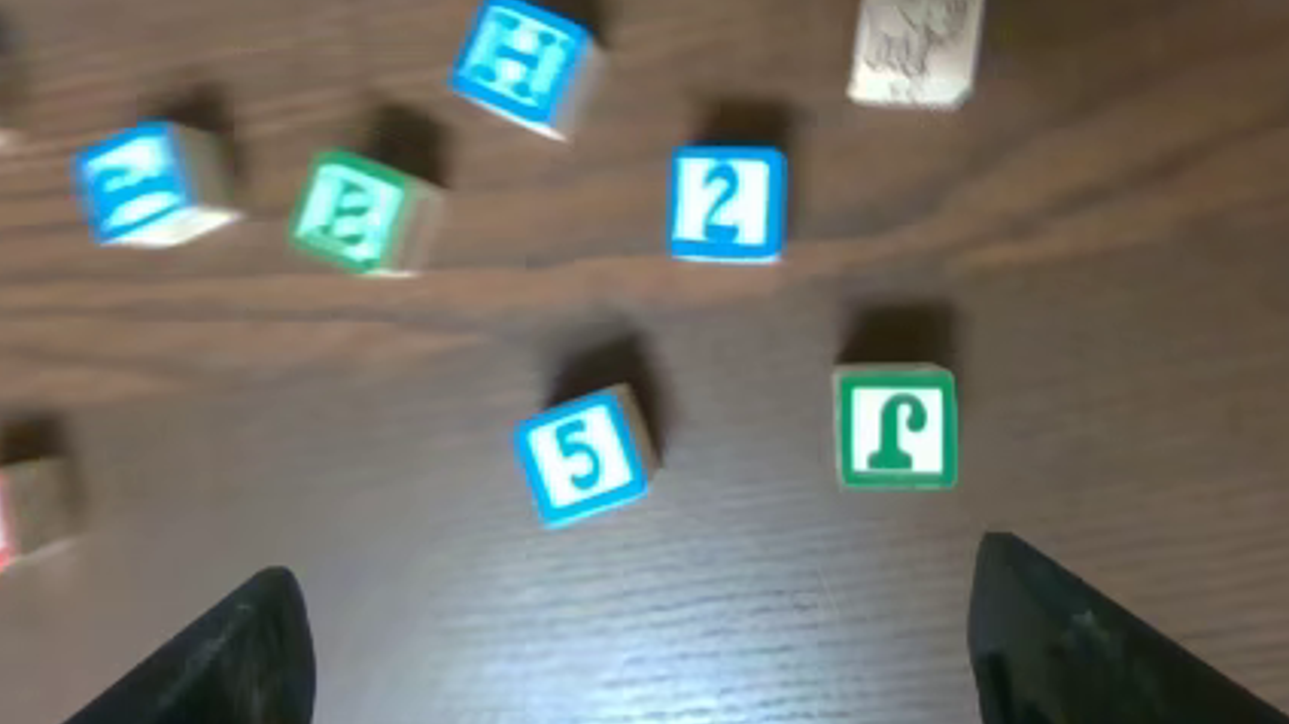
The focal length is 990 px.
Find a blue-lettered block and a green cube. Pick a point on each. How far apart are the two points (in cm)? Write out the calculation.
Blue-lettered block: at (524, 74), depth ~ 27.6 cm
Green cube: at (898, 427), depth ~ 25.6 cm
Gap in the image plane ~ 13.8 cm
Depth gap = 27.6 - 25.6 = 2.0 cm
Distance = sqrt(gap in the image plane**2 + depth gap**2) = sqrt(13.8**2 + 2.0**2) = 13.9 cm
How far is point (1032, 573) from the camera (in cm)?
8.3
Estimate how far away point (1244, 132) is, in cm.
27.1
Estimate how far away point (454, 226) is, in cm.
31.0
